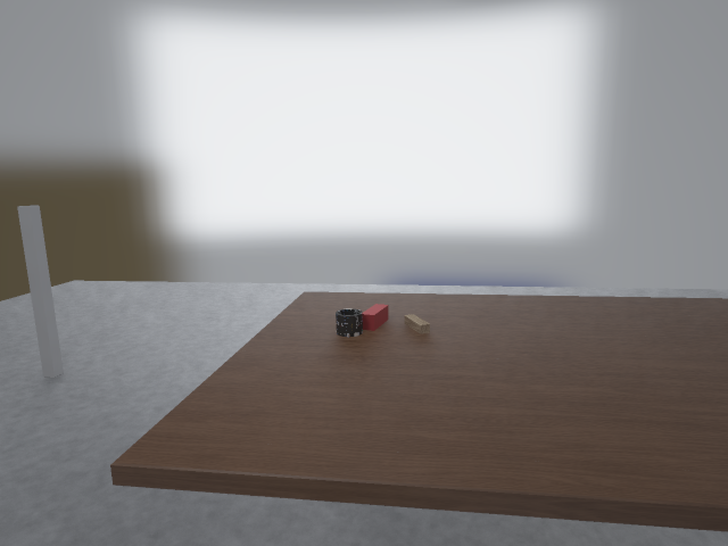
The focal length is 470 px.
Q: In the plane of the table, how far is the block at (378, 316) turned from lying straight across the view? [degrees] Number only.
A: 67
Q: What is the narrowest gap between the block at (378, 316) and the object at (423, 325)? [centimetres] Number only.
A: 4.5
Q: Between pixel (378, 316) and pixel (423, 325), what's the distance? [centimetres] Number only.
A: 10.7
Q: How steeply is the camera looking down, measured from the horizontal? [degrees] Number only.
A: 11
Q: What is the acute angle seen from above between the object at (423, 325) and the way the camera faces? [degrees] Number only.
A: 19
